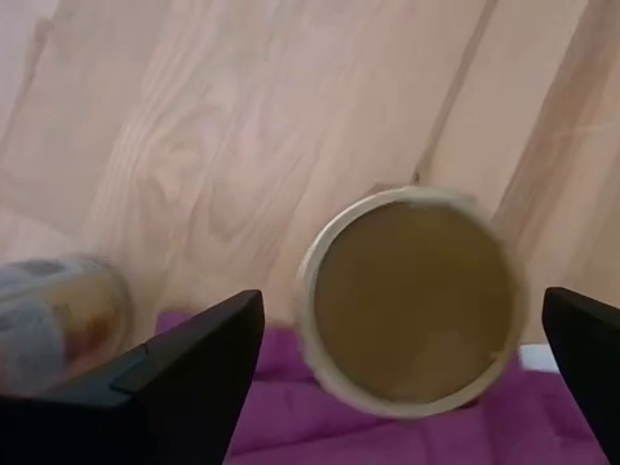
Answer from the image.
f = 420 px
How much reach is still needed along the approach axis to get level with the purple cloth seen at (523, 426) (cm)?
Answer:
5.5 cm
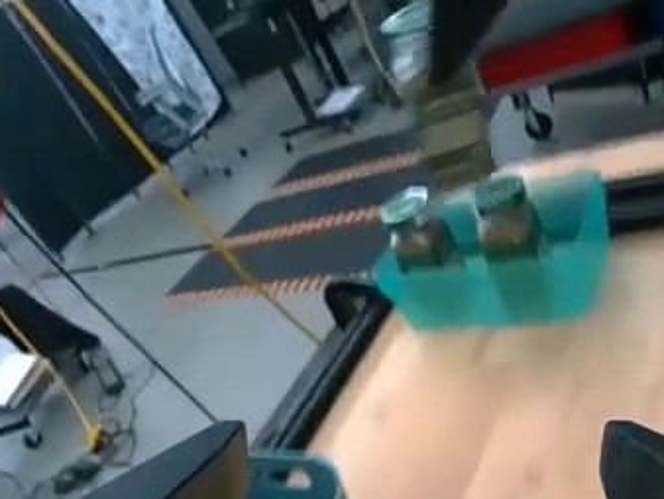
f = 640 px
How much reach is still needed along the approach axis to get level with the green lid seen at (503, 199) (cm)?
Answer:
39.8 cm
